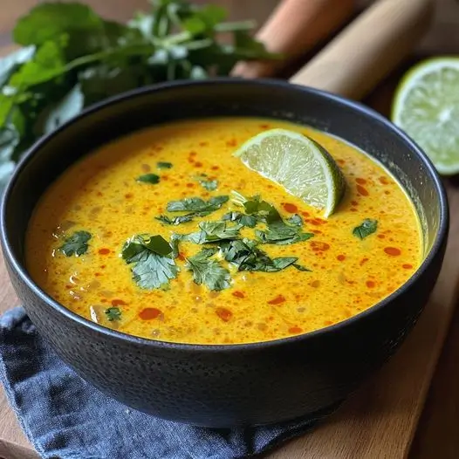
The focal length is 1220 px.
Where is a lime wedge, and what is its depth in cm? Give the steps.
Pixel: (296, 167)
Endpoints: (250, 139), (342, 195)
Apparent size = √((342 - 250)² + (195 - 139)²) = 108 px
Real size ≈ 4.0 cm
Distance from the camera = focal length × real size / apparent size = 1220 × 4.0 / 108 = 45.2 cm
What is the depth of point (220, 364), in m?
0.360
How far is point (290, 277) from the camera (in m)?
0.409
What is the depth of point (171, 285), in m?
0.406
